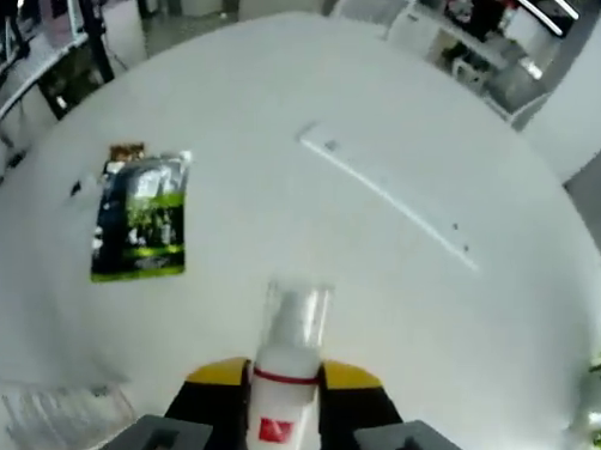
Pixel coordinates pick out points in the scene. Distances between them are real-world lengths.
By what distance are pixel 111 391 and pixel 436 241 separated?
397 millimetres

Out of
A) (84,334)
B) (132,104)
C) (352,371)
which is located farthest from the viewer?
(132,104)

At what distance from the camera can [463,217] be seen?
31.0cm

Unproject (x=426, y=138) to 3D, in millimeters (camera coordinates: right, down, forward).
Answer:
(214, -150, 376)

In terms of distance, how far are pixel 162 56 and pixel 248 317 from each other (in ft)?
1.889

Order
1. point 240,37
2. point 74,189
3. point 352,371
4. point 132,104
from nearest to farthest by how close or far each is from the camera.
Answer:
point 352,371, point 74,189, point 132,104, point 240,37

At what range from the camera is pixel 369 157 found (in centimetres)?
32.6

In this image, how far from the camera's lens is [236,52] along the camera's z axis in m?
0.435

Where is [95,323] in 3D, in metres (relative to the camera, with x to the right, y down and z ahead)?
(-0.207, 0.096, 0.180)

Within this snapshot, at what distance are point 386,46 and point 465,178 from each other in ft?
1.645

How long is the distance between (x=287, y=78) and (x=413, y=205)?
0.299 metres

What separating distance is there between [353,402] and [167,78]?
1.725 feet

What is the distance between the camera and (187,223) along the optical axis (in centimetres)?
24.5

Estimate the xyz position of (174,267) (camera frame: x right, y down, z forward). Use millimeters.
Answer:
(-122, 40, 221)

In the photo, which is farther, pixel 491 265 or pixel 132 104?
pixel 132 104

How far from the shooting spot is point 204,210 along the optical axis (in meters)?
0.255

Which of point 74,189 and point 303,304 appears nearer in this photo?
point 303,304

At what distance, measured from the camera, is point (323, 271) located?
0.244 metres

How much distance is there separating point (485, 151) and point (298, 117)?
1.281 ft

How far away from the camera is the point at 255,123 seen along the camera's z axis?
1.071 ft

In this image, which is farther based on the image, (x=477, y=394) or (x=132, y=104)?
(x=132, y=104)

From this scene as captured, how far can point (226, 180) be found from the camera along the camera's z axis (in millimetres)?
277

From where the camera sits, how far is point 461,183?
1.119ft
